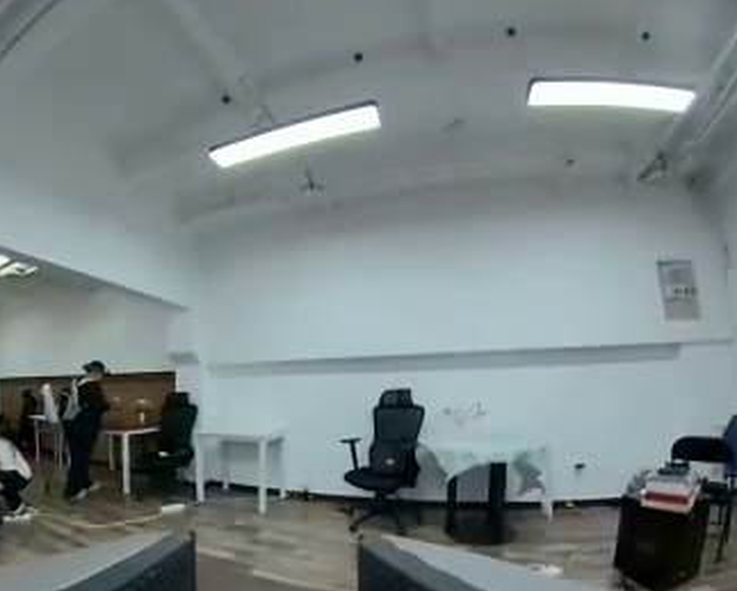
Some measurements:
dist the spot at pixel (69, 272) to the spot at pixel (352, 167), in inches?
116.8 in
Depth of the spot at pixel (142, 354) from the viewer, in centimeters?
407.7 cm
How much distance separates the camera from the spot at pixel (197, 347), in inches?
151.4 in
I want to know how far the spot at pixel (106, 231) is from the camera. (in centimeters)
270.6 cm
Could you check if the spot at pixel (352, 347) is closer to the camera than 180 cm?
no
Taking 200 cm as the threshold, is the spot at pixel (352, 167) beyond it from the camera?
yes
